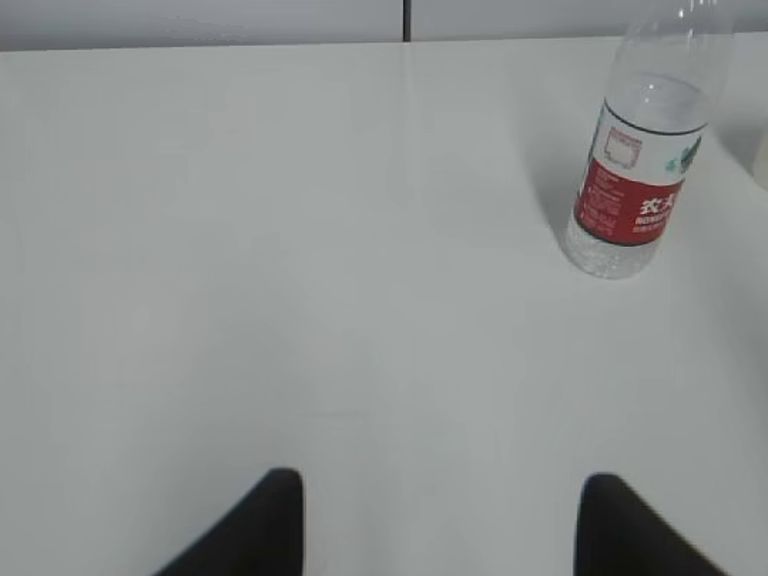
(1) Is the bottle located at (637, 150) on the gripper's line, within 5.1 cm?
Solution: no
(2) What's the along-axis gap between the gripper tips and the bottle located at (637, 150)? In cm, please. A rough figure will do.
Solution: 34 cm
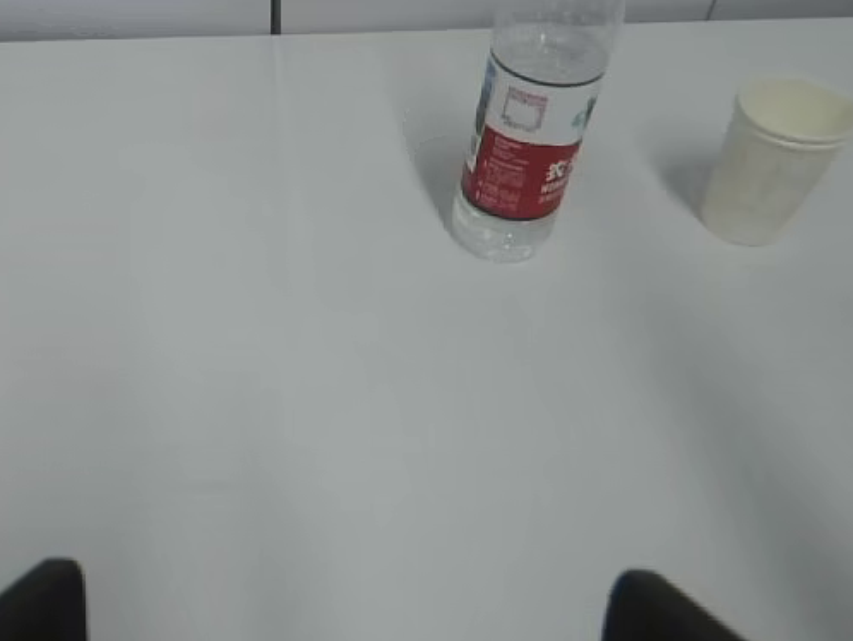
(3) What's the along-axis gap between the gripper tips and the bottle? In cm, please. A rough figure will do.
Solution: 36 cm
